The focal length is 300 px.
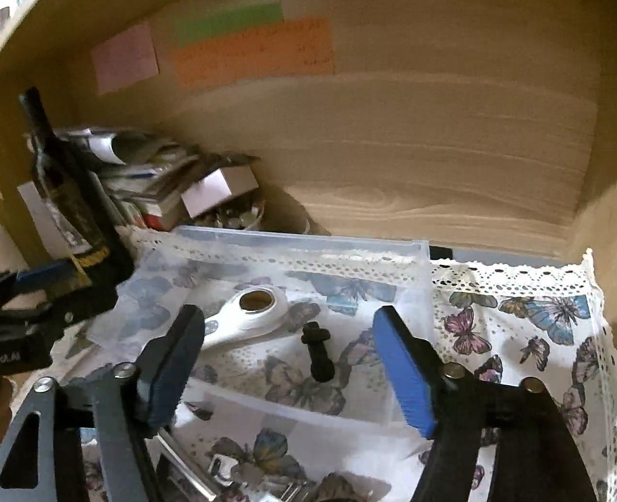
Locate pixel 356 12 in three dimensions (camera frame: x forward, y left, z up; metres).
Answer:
(0.224, -0.053, 0.234)

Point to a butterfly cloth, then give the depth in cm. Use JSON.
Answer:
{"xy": [531, 318], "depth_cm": 23.7}

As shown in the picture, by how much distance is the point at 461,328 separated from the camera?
25.1cm

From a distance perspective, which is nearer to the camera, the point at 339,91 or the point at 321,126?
the point at 339,91

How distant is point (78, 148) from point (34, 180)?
0.073m

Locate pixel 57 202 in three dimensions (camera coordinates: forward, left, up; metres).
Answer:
(0.254, 0.292, 0.053)

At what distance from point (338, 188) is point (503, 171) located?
0.679ft

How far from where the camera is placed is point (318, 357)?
9.29 inches

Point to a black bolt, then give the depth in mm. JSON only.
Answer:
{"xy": [317, 352], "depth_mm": 240}

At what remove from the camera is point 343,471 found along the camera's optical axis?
170 mm

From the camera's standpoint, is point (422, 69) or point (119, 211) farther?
point (119, 211)

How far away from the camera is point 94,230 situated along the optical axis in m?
0.302

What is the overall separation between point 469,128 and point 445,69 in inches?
2.71

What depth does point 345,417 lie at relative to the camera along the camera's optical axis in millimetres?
205

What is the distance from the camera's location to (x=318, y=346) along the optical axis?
244 millimetres

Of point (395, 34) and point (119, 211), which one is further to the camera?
point (119, 211)

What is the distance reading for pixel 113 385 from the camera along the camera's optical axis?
0.063 metres

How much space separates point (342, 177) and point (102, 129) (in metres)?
0.303

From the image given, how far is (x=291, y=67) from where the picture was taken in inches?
11.10
